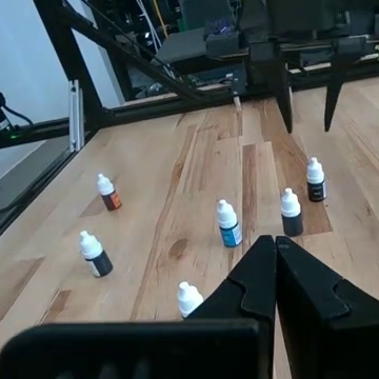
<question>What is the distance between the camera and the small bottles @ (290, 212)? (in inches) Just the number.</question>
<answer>12.1</answer>
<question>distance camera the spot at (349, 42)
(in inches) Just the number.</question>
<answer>11.1</answer>
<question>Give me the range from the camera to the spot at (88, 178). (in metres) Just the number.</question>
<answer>0.574</answer>
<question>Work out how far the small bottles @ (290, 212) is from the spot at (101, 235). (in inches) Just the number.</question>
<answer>8.8</answer>
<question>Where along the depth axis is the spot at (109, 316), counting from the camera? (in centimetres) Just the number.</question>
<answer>30.3</answer>
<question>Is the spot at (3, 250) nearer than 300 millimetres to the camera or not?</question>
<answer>No.</answer>
